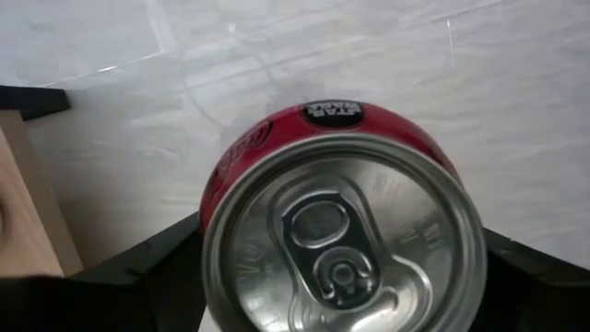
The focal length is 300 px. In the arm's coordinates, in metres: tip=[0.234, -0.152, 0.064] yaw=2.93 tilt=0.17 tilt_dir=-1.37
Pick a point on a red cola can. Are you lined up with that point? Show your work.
Red cola can: pixel (345, 248)
Where the gripper would land: (323, 217)
Offset right in the picture ≈ 0.003 m
Offset up in the picture ≈ 0.009 m (measured parallel to the ground, though from here the point appears below the landing spot)
Picture right, in the arm's axes = (cos(yaw), sin(yaw)) = (cos(2.93), sin(2.93)) = (-0.978, 0.210)
Picture up, in the arm's axes = (-sin(yaw), cos(yaw)) = (-0.210, -0.978)
Move = offset right × picture right + offset up × picture up = 0.003 × (-0.978, 0.210) + 0.009 × (-0.210, -0.978) = (-0.005, -0.008) m
Goal = tip + move = (0.234, -0.152) + (-0.005, -0.008) = (0.229, -0.160) m
Distance to move = √((-0.005)² + (-0.008)²) = 0.009 m
Lined up (within 0.02 m)? 0.009 < 0.02, so yes
